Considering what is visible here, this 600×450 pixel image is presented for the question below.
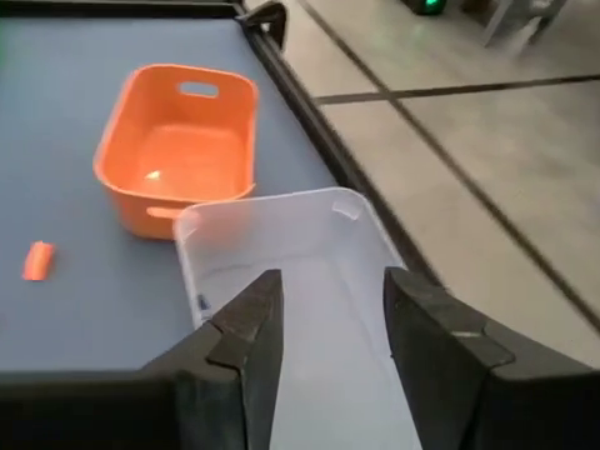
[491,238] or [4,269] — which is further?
[491,238]

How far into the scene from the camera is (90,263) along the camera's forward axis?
0.906 feet

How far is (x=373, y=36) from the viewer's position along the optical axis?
265.4 cm

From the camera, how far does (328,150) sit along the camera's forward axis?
391 millimetres

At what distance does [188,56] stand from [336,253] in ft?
1.031

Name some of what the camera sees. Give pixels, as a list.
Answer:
- clear tray (293, 250)

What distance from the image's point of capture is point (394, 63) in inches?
97.15

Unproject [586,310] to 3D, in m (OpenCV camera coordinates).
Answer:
(1.022, 0.306, 1.465)

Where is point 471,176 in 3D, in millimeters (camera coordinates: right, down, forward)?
(777, -218, 1860)

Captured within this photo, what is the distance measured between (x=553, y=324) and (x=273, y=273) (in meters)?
1.595

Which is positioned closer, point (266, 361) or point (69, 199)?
point (266, 361)

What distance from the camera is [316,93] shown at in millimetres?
2082

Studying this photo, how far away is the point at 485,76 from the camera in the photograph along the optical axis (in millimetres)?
2580

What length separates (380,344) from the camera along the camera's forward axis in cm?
27.1

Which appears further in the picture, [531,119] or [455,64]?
[455,64]

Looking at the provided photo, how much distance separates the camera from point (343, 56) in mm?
2396

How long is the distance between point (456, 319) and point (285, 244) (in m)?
0.222

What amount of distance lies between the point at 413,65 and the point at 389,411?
2.565 meters
